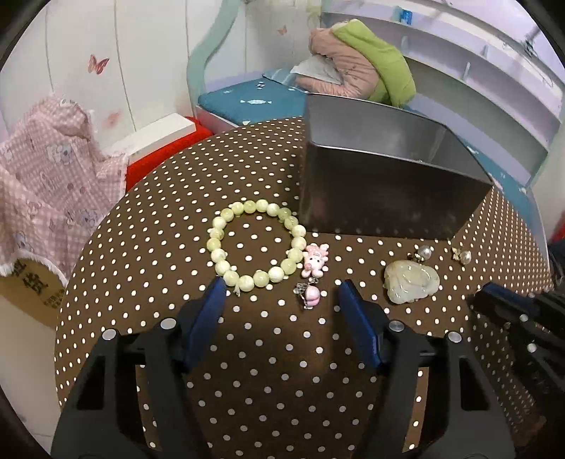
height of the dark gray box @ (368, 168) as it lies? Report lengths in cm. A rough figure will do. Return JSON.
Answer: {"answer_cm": 7}
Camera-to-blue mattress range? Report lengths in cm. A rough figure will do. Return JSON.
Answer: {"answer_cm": 98}
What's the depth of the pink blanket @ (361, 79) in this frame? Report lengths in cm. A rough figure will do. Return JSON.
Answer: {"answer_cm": 88}
